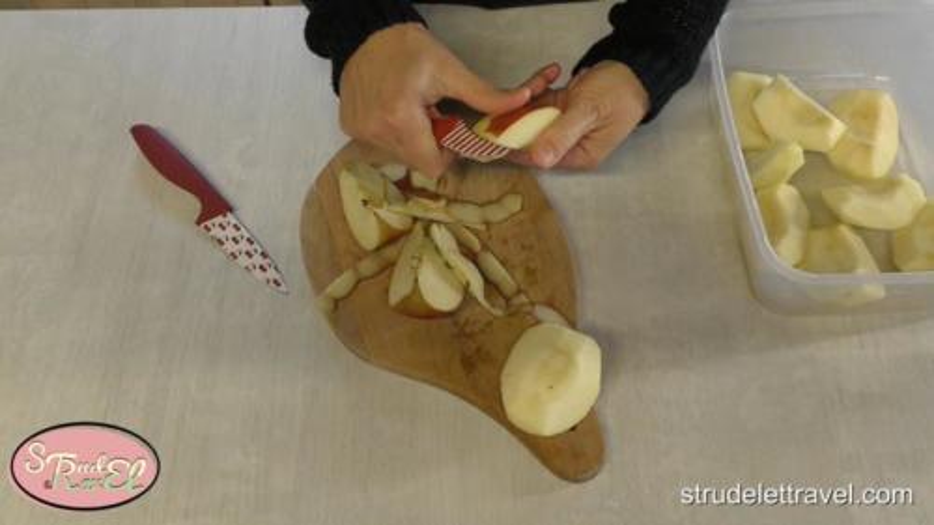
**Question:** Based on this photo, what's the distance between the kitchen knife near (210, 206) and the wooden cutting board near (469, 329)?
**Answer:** About 0.25 metres.

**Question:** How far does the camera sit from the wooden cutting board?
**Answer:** About 1.11 metres.

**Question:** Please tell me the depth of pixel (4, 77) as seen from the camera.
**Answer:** About 1.28 metres.

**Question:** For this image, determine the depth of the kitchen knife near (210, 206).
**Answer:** About 1.17 metres.

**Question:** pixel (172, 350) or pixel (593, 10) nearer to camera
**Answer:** Pixel (172, 350).

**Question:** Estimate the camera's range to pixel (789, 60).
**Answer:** About 1.27 metres.

